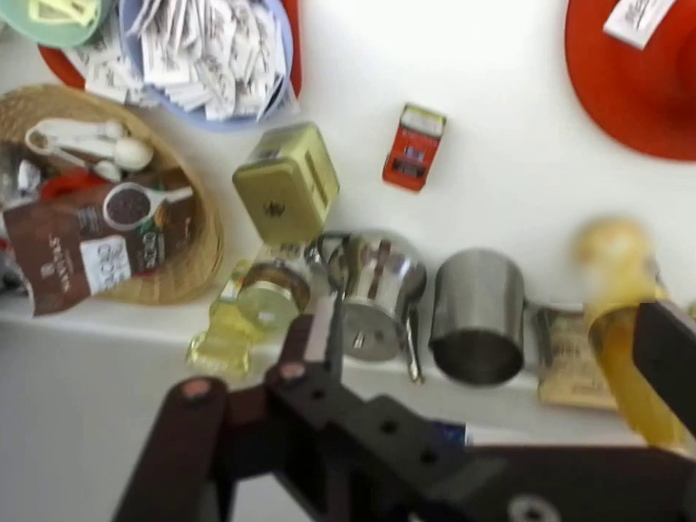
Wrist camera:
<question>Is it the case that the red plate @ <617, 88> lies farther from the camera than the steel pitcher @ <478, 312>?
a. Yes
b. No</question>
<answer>b.</answer>
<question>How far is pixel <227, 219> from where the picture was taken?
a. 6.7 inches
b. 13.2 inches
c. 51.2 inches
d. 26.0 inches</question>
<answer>d.</answer>
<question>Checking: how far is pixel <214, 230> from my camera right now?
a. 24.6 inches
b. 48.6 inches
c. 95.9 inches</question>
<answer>a.</answer>
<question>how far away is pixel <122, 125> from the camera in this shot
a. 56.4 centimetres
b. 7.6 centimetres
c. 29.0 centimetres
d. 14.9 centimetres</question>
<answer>a.</answer>
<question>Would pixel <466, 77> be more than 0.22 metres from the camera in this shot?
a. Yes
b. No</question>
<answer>a.</answer>
